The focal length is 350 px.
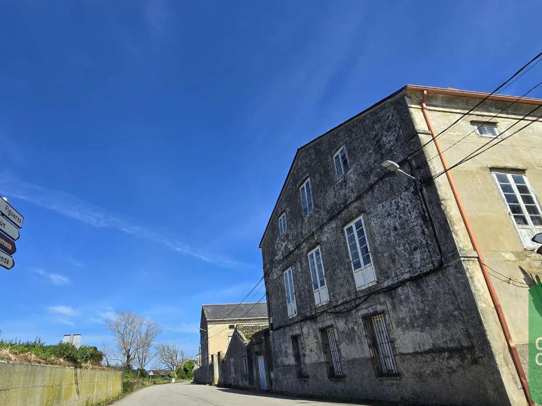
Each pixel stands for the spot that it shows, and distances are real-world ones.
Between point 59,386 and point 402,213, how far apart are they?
10759 millimetres

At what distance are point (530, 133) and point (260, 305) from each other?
147 ft

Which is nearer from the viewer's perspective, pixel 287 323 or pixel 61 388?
pixel 61 388

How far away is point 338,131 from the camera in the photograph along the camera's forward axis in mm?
13790

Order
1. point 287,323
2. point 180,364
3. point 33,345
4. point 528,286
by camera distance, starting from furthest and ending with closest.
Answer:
point 180,364, point 287,323, point 33,345, point 528,286

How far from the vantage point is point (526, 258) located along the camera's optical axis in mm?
8792

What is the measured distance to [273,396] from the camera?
16284mm

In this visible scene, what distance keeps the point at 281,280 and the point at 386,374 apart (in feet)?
27.9

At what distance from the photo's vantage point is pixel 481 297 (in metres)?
7.94

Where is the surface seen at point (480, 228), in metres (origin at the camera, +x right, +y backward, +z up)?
(5.17, -8.91, -0.64)

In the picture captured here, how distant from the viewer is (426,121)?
33.7 ft

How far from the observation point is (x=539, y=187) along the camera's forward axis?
1016 centimetres

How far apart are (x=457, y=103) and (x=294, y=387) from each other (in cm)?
1351

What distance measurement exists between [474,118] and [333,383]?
33.4ft

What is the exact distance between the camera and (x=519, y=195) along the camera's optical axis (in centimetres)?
981

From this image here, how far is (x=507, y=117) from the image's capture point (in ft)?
37.0

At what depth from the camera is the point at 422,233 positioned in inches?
372

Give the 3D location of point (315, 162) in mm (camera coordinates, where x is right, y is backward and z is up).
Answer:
(1906, -15403, 1743)

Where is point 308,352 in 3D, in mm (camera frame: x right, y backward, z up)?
(1584, -14944, -6325)

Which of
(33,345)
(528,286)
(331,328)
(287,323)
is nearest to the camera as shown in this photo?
(528,286)

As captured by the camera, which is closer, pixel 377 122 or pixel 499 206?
pixel 499 206

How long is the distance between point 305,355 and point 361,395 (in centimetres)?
409

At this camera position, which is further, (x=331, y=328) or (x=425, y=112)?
(x=331, y=328)
